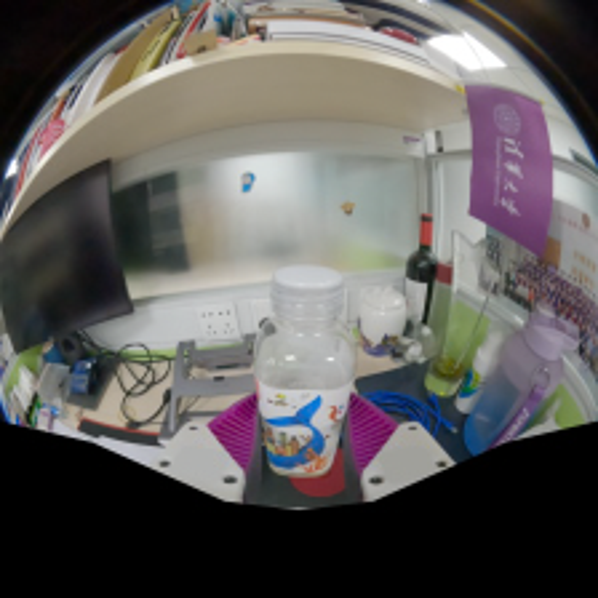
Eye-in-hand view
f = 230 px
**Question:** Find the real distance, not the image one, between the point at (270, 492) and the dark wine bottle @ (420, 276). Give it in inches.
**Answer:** 17.9 in

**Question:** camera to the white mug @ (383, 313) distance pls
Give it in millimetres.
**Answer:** 397 mm

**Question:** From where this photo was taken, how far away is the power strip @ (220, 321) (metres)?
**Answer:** 0.456 m

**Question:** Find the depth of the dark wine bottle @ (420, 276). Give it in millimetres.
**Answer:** 423 mm

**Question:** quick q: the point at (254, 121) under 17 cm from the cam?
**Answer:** No

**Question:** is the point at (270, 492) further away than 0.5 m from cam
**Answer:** No

